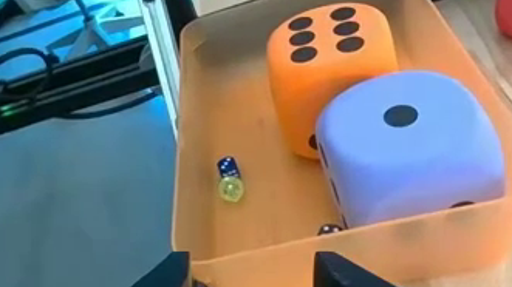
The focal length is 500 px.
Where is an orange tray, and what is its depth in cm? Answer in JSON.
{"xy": [372, 249], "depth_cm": 25.2}
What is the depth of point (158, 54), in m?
0.425
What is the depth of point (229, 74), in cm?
46.5
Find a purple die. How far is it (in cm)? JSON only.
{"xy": [409, 144], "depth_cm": 24.4}
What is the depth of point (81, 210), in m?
1.689
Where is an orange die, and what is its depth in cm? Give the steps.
Location: (331, 53)
Endpoints: (277, 115), (374, 7)
Size in the image = √((374 − 277)² + (115 − 7)²) = 145 px
Actual size ≈ 9.5 cm
Distance = focal length × actual size ÷ size in the image = 500 × 9.5 ÷ 145 = 32.8 cm
